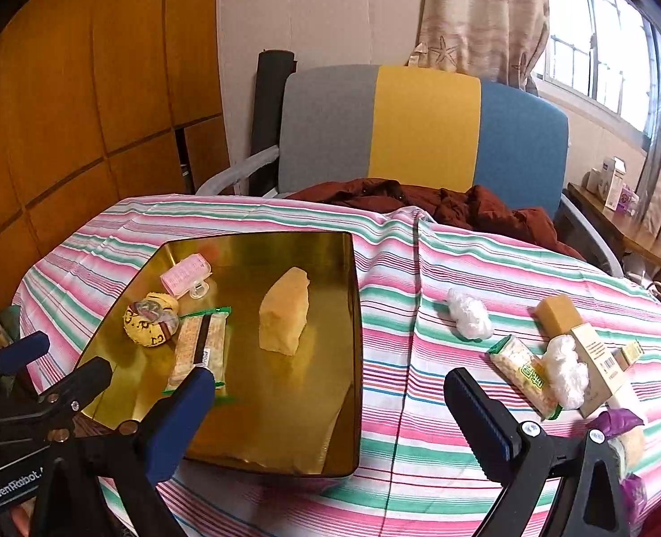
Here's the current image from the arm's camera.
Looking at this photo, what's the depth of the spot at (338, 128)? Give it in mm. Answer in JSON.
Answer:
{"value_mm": 932}
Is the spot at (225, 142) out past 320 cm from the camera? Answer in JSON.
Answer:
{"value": false}
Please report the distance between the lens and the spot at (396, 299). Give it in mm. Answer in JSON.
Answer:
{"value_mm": 316}
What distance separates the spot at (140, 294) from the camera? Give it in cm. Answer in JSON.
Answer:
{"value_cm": 29.4}
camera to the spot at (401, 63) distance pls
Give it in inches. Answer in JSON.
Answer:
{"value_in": 35.7}
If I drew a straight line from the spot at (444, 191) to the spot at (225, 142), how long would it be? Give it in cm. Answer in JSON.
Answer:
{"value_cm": 120.6}
